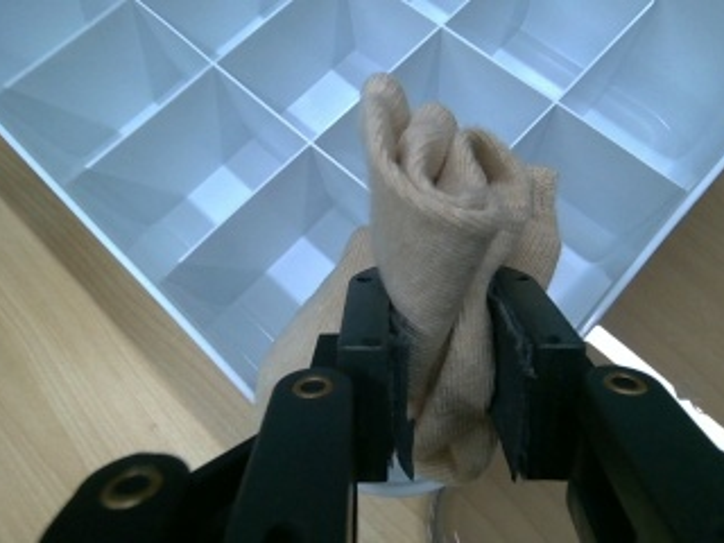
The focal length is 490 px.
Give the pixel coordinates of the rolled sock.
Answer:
(458, 213)

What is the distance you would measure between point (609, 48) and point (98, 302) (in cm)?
26.4

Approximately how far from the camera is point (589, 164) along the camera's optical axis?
202mm

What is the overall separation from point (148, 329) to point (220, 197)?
0.074 meters

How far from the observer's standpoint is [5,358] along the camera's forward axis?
247mm

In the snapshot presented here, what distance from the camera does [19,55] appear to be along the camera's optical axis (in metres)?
0.266

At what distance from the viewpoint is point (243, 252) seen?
21.7 cm

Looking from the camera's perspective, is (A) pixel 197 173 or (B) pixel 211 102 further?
(A) pixel 197 173

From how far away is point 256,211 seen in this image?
20.4cm

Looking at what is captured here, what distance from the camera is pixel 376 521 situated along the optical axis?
204 mm

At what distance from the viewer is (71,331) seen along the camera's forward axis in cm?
24.8

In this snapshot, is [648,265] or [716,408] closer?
[716,408]

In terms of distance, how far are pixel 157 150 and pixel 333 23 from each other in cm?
11.1

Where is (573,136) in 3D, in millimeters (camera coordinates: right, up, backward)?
(88, 56, -198)

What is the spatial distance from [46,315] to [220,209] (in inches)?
3.90

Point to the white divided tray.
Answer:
(73, 170)

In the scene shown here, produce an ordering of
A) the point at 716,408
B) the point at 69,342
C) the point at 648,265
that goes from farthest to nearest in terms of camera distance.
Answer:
the point at 69,342 > the point at 648,265 > the point at 716,408

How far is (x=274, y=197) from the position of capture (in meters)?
0.206

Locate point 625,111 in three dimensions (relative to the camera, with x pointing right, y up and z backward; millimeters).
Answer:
(136, 83, -244)
